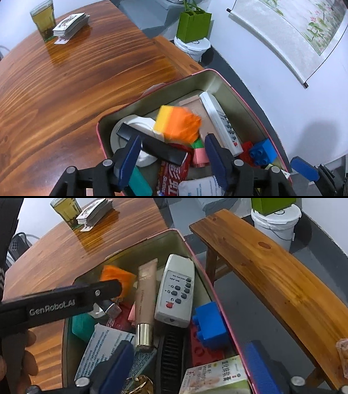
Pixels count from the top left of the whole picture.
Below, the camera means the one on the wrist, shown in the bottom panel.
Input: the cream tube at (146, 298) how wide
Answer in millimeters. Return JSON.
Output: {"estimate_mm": 23}
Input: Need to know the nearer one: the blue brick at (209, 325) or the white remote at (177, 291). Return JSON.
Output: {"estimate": "blue brick"}
